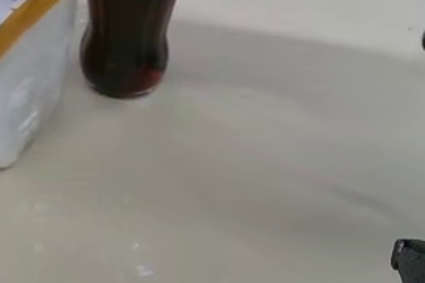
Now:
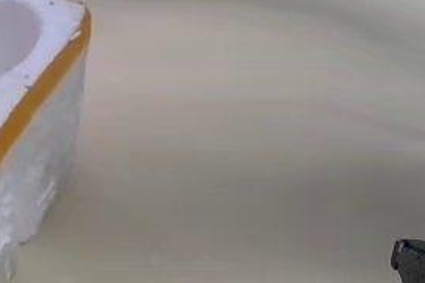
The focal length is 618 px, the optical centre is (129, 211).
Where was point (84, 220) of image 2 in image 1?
[64, 154]
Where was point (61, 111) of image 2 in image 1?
[48, 42]
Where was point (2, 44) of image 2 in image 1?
out of view
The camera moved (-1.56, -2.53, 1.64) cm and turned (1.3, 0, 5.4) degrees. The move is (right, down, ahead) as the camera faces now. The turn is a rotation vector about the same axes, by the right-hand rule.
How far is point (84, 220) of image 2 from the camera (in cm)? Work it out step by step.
Same point in image 1: (64, 154)
Lens distortion: small
Without the rotation = (64, 154) rotated by (-1.3, 0, -5.4) degrees = (60, 174)
Shift in y = 174 − 220 = -46 px
Pixels from centre = 174 − 211 = -37 px
Depth = (focal length × move down − pixels from centre × move ahead) / shift = (618 × (-2.53) − (-37) × 1.64) / (-46) = (-1563.54 − (-60.68)) / (-46) = -1502.86 / (-46) = 32.7 cm
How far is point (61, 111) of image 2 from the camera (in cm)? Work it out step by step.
Same point in image 1: (48, 42)
Lens distortion: small
Without the rotation = (48, 42) rotated by (-1.3, 0, -5.4) degrees = (34, 65)
Shift in y = 65 − 111 = -46 px
Pixels from centre = 65 − 211 = -146 px
Depth = (focal length × move down − pixels from centre × move ahead) / shift = (618 × (-2.53) − (-146) × 1.64) / (-46) = (-1563.54 − (-239.44)) / (-46) = -1324.1 / (-46) = 28.8 cm
